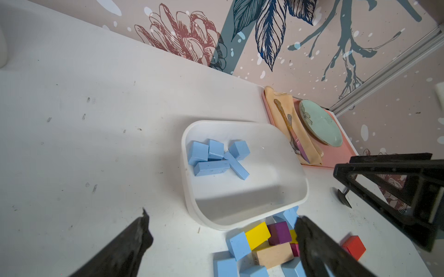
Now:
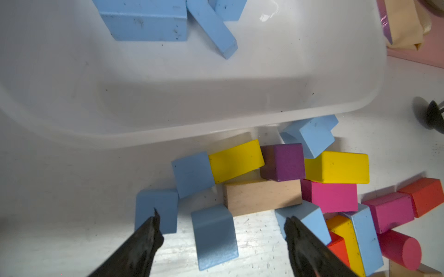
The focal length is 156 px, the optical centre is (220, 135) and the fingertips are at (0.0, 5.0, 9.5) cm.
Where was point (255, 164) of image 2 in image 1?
[267, 236]
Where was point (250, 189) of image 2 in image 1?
[268, 251]
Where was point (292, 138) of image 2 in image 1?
[280, 219]
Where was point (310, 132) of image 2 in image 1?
[288, 214]
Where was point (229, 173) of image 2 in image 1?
[255, 243]
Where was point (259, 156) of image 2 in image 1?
[267, 231]
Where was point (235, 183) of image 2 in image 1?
[260, 249]
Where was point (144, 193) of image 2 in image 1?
[219, 261]
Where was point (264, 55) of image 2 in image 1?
[257, 175]
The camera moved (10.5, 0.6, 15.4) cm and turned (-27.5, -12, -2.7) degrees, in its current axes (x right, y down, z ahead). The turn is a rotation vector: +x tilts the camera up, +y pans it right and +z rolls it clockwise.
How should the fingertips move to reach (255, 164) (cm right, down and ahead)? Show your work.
In image 1: (267, 236)
Lens distortion: small
Corrected for the turn = (267, 236) rotated by (27.5, 12, 2.7) degrees = (291, 156)
Disparity in x = 291 − 255 = 36 px
Pixels from centre = 291 − 220 = 71 px
Depth = (focal length × move right − pixels from centre × move ahead) ÷ disparity = (156 × 10.5 − 71 × 15.4) ÷ 36 = (1638 − 1093.4) ÷ 36 = 544.6 ÷ 36 = 15.1 cm
Right of the camera = (x − centre x) × depth ÷ focal length = (255 − 220) × 15.1 ÷ 156 = 3.4 cm
Down from the camera = (y − centre y) × depth ÷ focal length = (164 − 135) × 15.1 ÷ 156 = 2.8 cm
Offset = (right, down, depth) − fingertips = (3.4, 2.8, 15.1) − (0.0, 5.0, 9.5) = (3.4, -2.2, 5.6) cm
Between the fingers? no
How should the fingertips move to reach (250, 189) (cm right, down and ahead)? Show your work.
In image 1: (268, 251)
Lens distortion: small
Corrected for the turn = (268, 251) rotated by (27.5, 12, 2.7) degrees = (290, 167)
Disparity in x = 290 − 250 = 40 px
Pixels from centre = 290 − 220 = 70 px
Depth = (focal length × move right − pixels from centre × move ahead) ÷ disparity = (156 × 10.5 − 70 × 15.4) ÷ 40 = (1638 − 1078) ÷ 40 = 560 ÷ 40 = 14.0 cm
Right of the camera ≈ 2.7 cm
Down from the camera ≈ 4.6 cm
Offset = (right, down, depth) − fingertips = (2.7, 4.6, 14.0) − (0.0, 5.0, 9.5) = (2.7, -0.4, 4.5) cm
Between the fingers? no
